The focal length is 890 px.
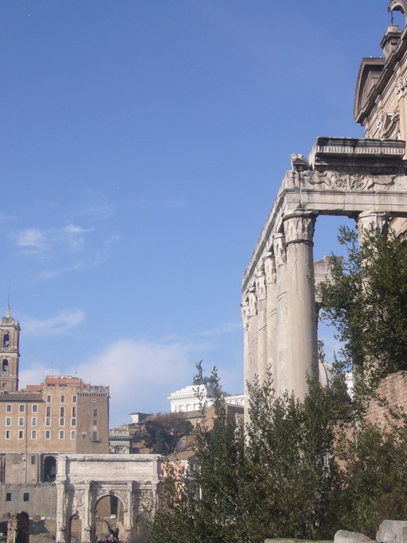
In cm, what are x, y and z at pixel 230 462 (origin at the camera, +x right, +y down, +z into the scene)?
(33, 236, 1094)

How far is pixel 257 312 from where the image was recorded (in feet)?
85.0

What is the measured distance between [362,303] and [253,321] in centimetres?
1054

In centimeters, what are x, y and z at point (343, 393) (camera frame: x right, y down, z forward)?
(213, 184, 1340)

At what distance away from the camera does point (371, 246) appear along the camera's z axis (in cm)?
1811

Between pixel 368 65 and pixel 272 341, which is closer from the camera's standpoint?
pixel 272 341

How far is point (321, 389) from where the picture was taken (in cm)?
1253

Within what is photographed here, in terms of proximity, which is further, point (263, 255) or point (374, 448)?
point (263, 255)

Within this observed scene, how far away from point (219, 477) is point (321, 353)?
1234cm

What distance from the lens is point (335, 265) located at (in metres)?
17.7

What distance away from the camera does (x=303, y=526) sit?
391 inches

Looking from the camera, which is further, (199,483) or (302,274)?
(302,274)

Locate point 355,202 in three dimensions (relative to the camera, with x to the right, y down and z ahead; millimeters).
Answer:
(3374, -1530, 19774)

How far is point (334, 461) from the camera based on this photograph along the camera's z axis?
10.6 m

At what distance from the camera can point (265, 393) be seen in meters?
12.3

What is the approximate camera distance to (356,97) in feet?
105

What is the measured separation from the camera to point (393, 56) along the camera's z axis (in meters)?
27.7

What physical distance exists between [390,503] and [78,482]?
65335mm

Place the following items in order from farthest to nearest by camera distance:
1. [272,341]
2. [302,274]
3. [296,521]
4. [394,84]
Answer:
1. [394,84]
2. [272,341]
3. [302,274]
4. [296,521]

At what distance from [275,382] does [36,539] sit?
5529cm

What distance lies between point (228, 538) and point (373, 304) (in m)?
7.22

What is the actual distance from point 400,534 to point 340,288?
10128 mm

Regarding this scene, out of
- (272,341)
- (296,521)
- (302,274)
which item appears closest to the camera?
(296,521)
